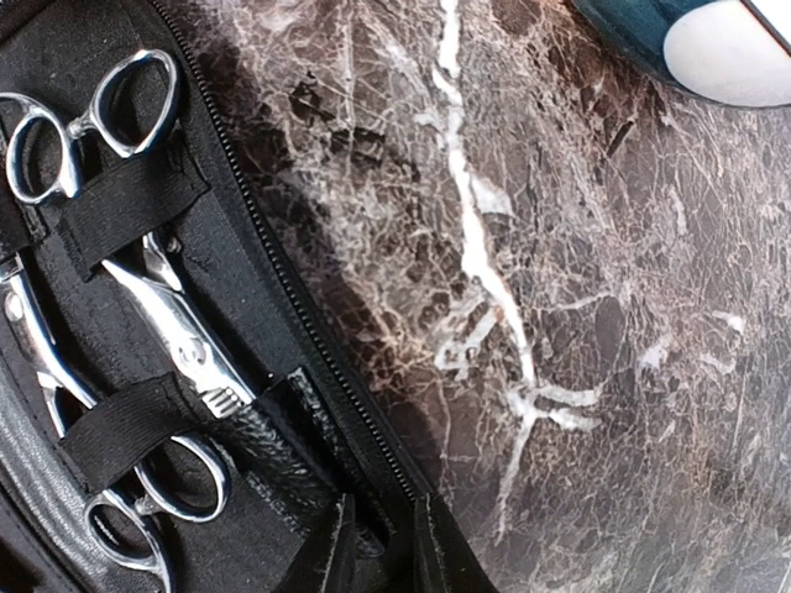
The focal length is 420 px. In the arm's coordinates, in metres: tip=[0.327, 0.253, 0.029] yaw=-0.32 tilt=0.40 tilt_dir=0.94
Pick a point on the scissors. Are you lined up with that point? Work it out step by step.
Scissors: pixel (157, 295)
Where the gripper would land: (378, 481)
Offset right in the picture ≈ -0.052 m
Offset up in the picture ≈ 0.053 m
Picture right, in the arm's axes = (cos(yaw), sin(yaw)) = (cos(-0.32), sin(-0.32)) = (0.949, -0.315)
Picture up, in the arm's axes = (-sin(yaw), cos(yaw)) = (0.315, 0.949)
Move = offset right × picture right + offset up × picture up = -0.052 × (0.949, -0.315) + 0.053 × (0.315, 0.949) = (-0.033, 0.067) m
Target = tip + move = (0.327, 0.253) + (-0.033, 0.067) = (0.294, 0.320) m
Length of the move = √((-0.033)² + 0.067²) = 0.075 m
Lined up (within 0.02 m)? 0.075 ≥ 0.02, so no
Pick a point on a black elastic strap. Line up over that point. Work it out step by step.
Black elastic strap: pixel (130, 423)
Where the gripper would land: (378, 481)
Offset right in the picture ≈ -0.062 m
Offset up in the picture ≈ 0.023 m
Picture right, in the arm's axes = (cos(yaw), sin(yaw)) = (cos(-0.32), sin(-0.32)) = (0.949, -0.315)
Picture up, in the arm's axes = (-sin(yaw), cos(yaw)) = (0.315, 0.949)
Move = offset right × picture right + offset up × picture up = -0.062 × (0.949, -0.315) + 0.023 × (0.315, 0.949) = (-0.052, 0.041) m
Target = tip + move = (0.327, 0.253) + (-0.052, 0.041) = (0.275, 0.294) m
Length of the move = √((-0.052)² + 0.041²) = 0.066 m
Lined up already (within 0.02 m)? 0.066 ≥ 0.02, so no
